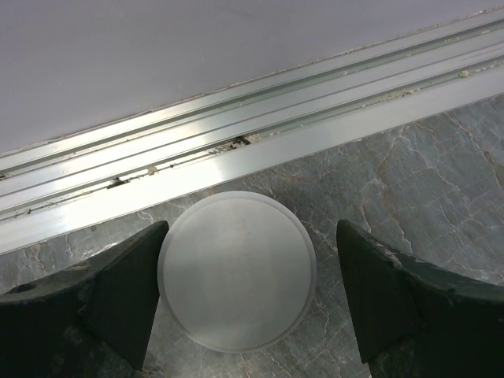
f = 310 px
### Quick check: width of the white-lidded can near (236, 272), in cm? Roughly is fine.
Somewhere near 6 centimeters.

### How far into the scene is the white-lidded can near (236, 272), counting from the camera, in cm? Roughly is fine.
About 12 centimeters from the camera.

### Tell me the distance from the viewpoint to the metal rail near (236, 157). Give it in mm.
Somewhere near 216 millimeters.

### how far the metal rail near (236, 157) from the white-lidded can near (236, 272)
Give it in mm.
Roughly 108 millimeters.

